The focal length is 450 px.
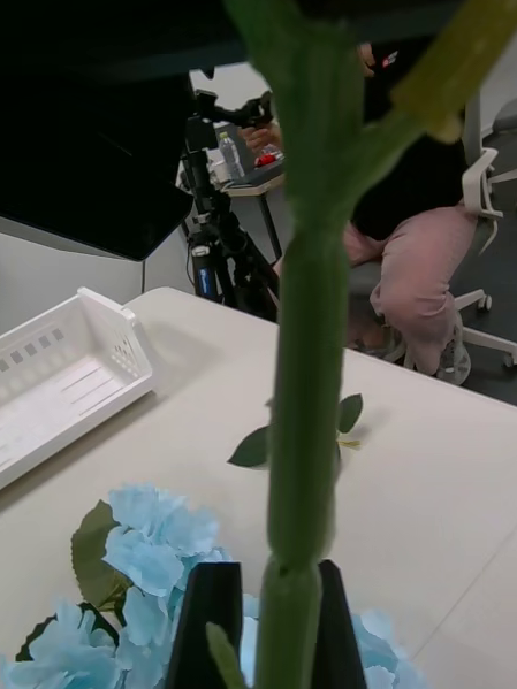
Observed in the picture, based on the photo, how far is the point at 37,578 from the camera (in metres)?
0.435

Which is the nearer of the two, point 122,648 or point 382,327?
point 122,648

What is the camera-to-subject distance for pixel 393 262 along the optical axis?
1.311 meters

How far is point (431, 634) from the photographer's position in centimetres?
29.3

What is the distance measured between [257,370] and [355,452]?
8.48 inches

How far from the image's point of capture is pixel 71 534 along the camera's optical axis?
470 millimetres

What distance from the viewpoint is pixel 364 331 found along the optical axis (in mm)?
1571

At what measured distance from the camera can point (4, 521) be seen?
1.711 feet

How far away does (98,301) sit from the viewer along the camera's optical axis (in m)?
0.708

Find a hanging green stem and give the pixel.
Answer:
[302,359]

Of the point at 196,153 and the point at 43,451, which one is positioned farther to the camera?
the point at 196,153

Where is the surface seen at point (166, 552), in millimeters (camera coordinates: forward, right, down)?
(305, -63, 142)

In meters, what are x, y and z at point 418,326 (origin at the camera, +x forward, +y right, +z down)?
(1.334, 0.471, -0.054)

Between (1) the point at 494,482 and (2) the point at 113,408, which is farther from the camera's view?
(2) the point at 113,408

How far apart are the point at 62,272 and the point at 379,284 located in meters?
1.491

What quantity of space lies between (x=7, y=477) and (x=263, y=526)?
1.123 ft

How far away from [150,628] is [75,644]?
0.046 metres

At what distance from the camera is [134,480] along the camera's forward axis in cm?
51.3
